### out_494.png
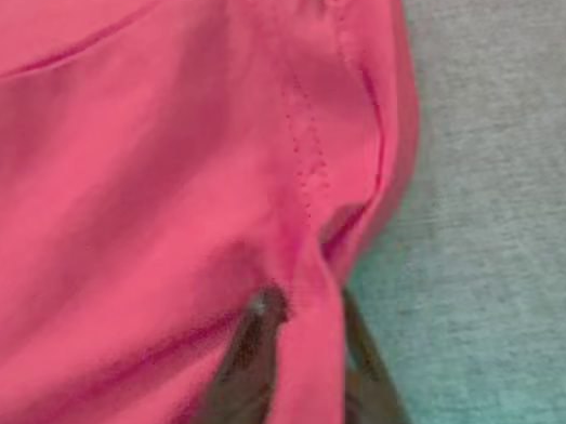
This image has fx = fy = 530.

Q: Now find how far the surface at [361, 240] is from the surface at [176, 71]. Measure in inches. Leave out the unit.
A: 2
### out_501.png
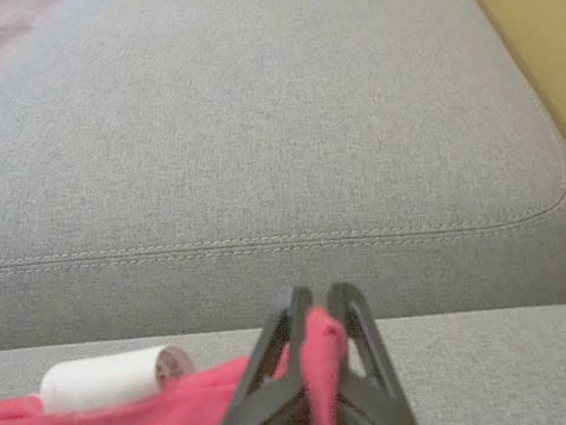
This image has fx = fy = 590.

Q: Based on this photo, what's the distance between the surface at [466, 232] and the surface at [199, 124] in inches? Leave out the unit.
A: 9
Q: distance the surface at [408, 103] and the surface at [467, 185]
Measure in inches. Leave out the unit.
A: 4
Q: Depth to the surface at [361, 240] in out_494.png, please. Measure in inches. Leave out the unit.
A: 4
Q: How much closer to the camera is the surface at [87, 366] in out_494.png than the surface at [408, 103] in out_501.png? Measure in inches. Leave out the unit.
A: 15
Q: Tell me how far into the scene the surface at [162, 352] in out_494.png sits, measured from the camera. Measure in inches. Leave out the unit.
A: 4
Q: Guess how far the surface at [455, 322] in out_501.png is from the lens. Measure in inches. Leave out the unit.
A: 12
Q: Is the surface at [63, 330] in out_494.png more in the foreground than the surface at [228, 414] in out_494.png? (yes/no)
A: No
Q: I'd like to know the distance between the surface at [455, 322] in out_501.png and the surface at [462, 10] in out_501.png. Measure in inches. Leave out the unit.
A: 17
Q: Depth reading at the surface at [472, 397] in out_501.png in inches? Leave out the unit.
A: 9
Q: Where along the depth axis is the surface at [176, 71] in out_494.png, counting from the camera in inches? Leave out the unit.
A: 4
